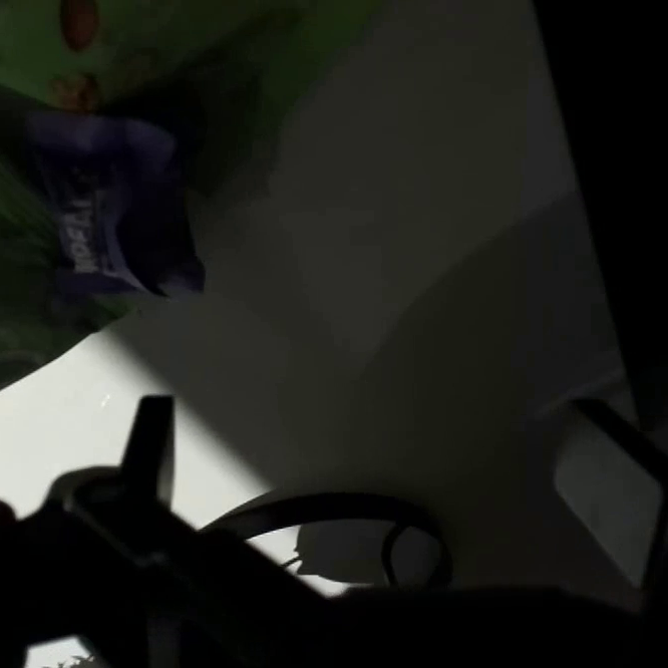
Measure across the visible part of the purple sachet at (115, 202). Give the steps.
Real size ≈ 3.8 cm
Edges: (55, 215), (183, 188)
Size in the image = √((183 - 55)² + (215 - 188)²) = 131 px
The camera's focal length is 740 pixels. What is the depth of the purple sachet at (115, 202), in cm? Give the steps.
Depth = focal length × real size / size in the image = 740 × 3.8 / 131 = 21.5 cm
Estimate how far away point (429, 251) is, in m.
0.277
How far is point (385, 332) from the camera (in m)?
0.304
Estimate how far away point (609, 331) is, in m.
0.327
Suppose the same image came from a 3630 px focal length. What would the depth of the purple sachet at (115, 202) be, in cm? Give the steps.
Depth = focal length × real size / size in the image = 3630 × 3.8 / 131 = 105.3 cm
